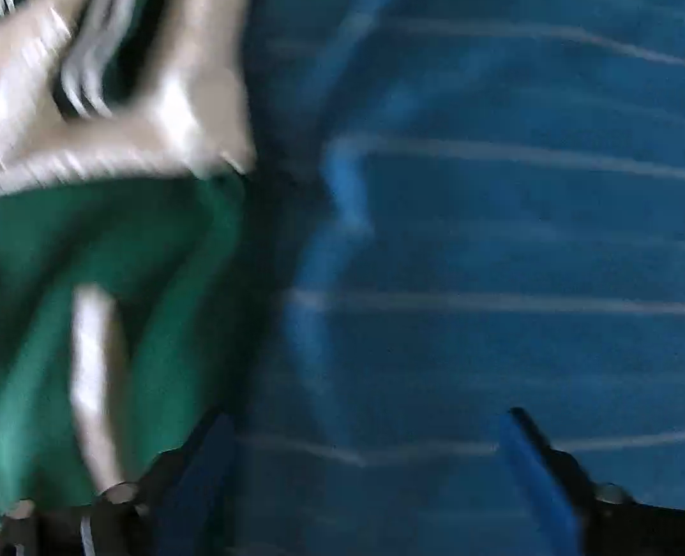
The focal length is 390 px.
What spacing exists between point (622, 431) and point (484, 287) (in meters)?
0.141

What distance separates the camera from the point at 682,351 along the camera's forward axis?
18.3cm

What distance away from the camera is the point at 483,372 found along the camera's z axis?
211 millimetres

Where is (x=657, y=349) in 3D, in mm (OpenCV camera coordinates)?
(199, 42, 188)

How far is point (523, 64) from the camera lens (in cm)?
19.0

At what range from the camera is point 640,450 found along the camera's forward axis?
0.191 metres

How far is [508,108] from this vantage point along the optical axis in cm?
19.6

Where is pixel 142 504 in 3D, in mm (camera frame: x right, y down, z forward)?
(-43, 46, 65)

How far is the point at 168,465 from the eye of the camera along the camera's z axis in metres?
0.081

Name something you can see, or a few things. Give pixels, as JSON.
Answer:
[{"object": "blue striped bedspread", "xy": [558, 192]}, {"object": "striped cuff", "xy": [106, 52]}, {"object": "jacket", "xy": [47, 270]}]

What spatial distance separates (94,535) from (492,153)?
0.231m

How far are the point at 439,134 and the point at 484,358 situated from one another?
0.423ft

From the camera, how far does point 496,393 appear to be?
0.690ft

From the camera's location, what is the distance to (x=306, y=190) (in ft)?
0.728
